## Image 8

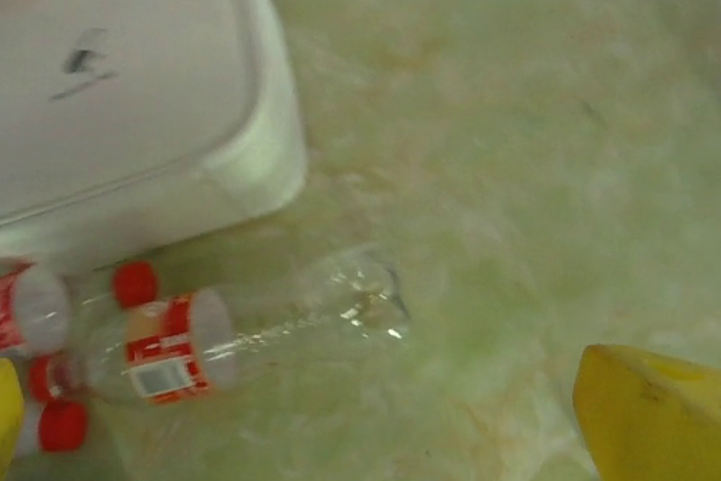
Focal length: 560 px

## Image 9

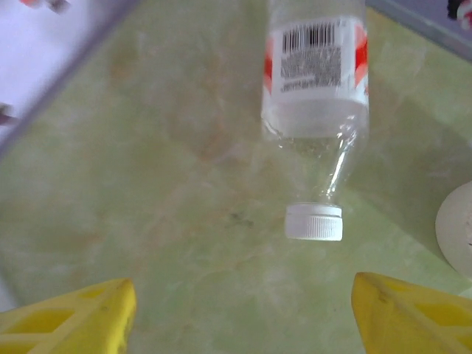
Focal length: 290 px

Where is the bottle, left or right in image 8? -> left
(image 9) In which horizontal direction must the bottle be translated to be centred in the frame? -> left
